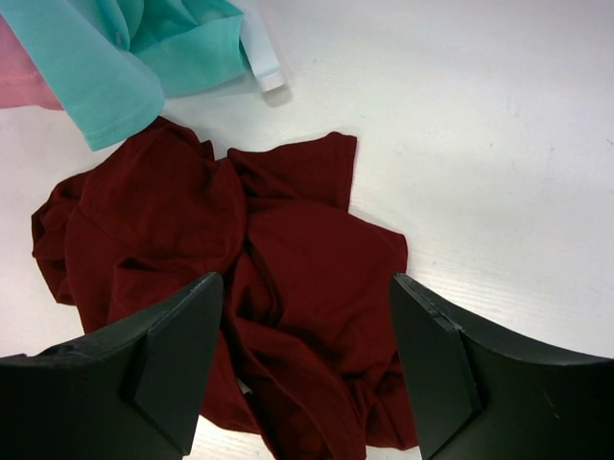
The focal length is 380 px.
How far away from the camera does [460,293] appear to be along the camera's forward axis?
344 millimetres

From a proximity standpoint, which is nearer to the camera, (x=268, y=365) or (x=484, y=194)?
(x=268, y=365)

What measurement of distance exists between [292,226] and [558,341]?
0.25m

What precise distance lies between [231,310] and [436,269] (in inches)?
7.45

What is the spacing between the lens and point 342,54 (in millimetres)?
403

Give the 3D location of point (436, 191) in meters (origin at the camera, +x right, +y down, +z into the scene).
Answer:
(0.129, -0.036, 0.364)

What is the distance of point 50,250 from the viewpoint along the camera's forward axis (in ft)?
1.17

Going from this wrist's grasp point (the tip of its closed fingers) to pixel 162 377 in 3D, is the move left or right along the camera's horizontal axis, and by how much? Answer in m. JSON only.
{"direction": "left", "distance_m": 0.034}

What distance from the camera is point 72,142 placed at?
0.42 m

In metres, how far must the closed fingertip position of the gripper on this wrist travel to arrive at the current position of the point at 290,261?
0.17

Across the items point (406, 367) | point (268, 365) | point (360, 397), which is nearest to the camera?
point (406, 367)

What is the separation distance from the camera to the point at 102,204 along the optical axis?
337 mm

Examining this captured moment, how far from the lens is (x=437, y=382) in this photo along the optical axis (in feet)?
0.30

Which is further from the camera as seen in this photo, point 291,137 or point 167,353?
point 291,137

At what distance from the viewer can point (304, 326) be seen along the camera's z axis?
310mm

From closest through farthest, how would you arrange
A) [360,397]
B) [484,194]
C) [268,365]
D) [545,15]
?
[360,397]
[268,365]
[484,194]
[545,15]

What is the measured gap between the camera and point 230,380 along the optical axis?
0.32m

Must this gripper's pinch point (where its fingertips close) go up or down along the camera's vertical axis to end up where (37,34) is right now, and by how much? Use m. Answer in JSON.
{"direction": "up", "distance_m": 0.122}

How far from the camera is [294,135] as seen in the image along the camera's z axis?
0.39 m

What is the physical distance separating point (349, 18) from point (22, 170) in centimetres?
40.3

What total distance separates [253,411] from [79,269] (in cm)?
19.6

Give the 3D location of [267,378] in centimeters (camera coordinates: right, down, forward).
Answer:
(-3.3, 13.4, 33.7)

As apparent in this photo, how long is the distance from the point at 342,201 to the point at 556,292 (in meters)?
0.21

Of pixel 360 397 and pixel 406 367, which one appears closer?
pixel 406 367

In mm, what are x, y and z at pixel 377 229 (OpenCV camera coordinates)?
(68, 1, 349)

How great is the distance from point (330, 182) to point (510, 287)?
191mm

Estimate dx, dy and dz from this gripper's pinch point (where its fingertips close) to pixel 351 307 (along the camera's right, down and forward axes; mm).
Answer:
(38, 42, 155)
